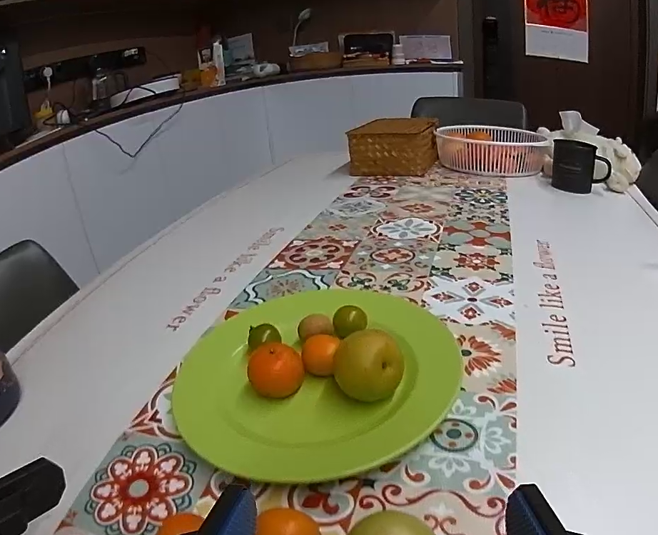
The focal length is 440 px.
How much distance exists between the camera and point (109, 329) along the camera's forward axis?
46.1 cm

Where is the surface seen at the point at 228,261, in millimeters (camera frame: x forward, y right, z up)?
(576, -133, 11)

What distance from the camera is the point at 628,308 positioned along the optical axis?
37.2 cm

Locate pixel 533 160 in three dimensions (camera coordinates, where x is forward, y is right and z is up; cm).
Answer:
(83.9, 41.4, 24.4)

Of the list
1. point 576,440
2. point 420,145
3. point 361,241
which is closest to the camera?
point 576,440

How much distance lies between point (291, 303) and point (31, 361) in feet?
1.082

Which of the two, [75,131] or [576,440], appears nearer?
[576,440]

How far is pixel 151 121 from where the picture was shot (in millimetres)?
1324

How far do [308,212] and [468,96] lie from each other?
1.539m

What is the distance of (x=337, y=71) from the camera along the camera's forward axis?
1.883 metres

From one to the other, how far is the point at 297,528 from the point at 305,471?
0.140 ft

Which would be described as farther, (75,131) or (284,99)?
(284,99)

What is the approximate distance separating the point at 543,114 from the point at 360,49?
38.58 inches

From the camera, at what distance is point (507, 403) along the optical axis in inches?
11.05

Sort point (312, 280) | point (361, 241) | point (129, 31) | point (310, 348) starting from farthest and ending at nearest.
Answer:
point (129, 31)
point (361, 241)
point (312, 280)
point (310, 348)

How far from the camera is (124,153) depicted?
4.032 ft

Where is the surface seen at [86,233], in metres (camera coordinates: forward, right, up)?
(1.124, -0.688, 0.131)

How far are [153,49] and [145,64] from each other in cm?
9.6

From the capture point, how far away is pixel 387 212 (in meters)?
0.670

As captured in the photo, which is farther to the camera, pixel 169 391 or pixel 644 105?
pixel 644 105

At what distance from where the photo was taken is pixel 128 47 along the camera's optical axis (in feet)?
5.410

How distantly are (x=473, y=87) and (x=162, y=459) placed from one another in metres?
2.102

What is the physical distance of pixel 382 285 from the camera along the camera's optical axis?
1.506 ft
